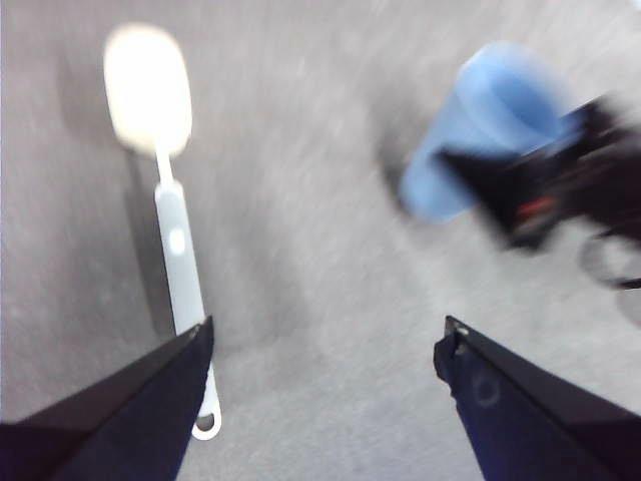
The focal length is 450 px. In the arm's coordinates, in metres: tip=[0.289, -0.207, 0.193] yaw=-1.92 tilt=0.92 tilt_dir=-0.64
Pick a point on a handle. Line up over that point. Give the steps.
Handle: at (187, 308)
Where the gripper would land: (226, 422)
Error right in the image ≈ -0.035 m
Error up in the image ≈ 0.066 m
Image right, in the arm's axes = (cos(yaw), sin(yaw)) = (cos(-1.92), sin(-1.92)) = (-0.342, -0.940)
Image up, in the arm's axes = (-sin(yaw), cos(yaw)) = (0.940, -0.342)
Move = error right × image right + error up × image up = -0.035 × (-0.342, -0.940) + 0.066 × (0.940, -0.342) = (0.074, 0.010) m
Target = tip + move = (0.289, -0.207) + (0.074, 0.010) = (0.363, -0.197) m
Length of the move = √(0.074² + 0.010²) = 0.075 m
Lined up to begin with (within 0.02 m)? 0.075 ≥ 0.02, so no
